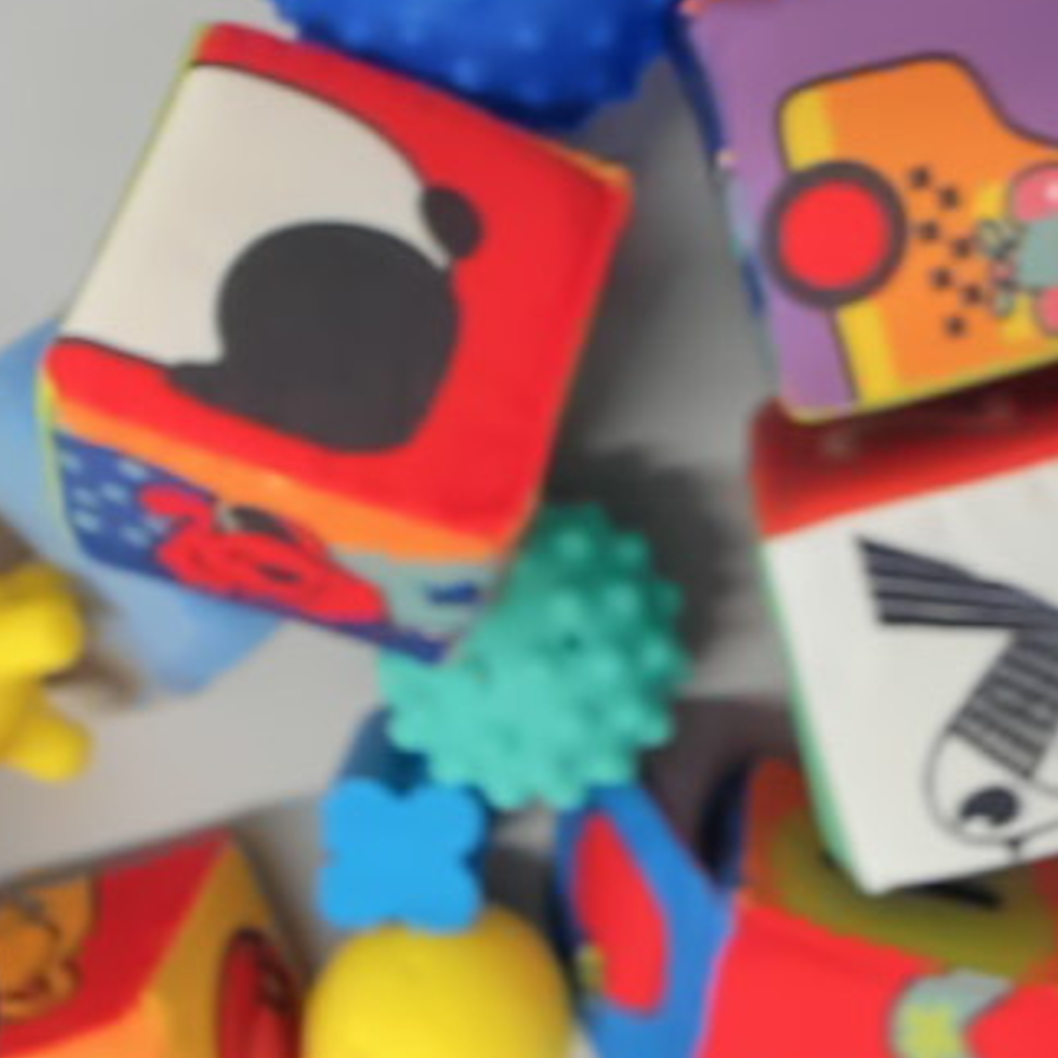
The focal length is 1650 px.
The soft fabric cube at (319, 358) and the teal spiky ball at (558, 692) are 101 mm apart.
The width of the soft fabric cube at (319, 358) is 76 mm.
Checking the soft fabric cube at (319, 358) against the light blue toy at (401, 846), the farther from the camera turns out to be the light blue toy.
